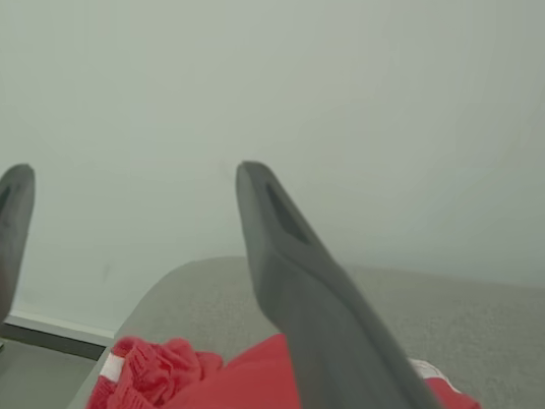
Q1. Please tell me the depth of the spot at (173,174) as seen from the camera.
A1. around 63.7 cm

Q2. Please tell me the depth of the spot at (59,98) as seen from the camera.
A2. around 62.0 cm

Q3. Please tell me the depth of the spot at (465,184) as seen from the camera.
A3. around 58.9 cm

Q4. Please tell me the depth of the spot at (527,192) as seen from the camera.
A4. around 58.5 cm

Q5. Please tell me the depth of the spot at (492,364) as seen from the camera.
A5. around 39.7 cm

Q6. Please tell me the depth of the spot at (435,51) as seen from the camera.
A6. around 54.2 cm

